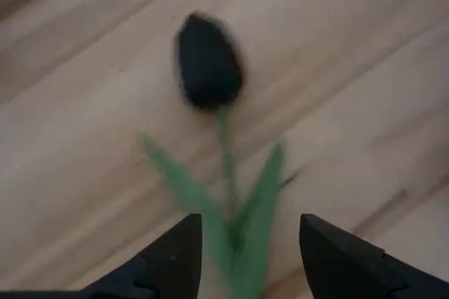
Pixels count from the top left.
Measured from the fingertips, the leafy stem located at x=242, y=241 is 4.3 centimetres away.
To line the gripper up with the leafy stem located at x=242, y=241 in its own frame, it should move 0.2 centimetres to the left and 2.6 centimetres down.
